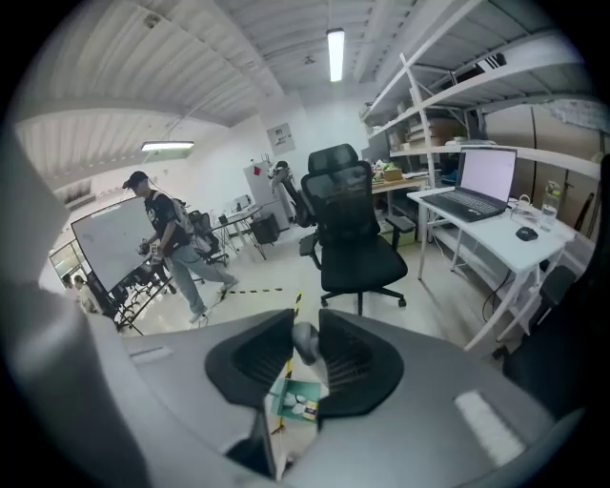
Question: For this image, determine the depth of pixel [252, 129]. (Unit: m)
Answer: 2.64

Question: Between pixel [416, 189] and pixel [332, 162], what's closest to the camera?
Answer: pixel [332, 162]

Question: What's the camera depth reading for pixel [312, 111]? (Unit: m)
Answer: 2.35

Question: Please estimate how far pixel [285, 296] lies from pixel [416, 189]. (Unit: m)
Answer: 2.11

Question: I want to know how far pixel [212, 182] is from the camera. (Unit: m)
Answer: 3.25

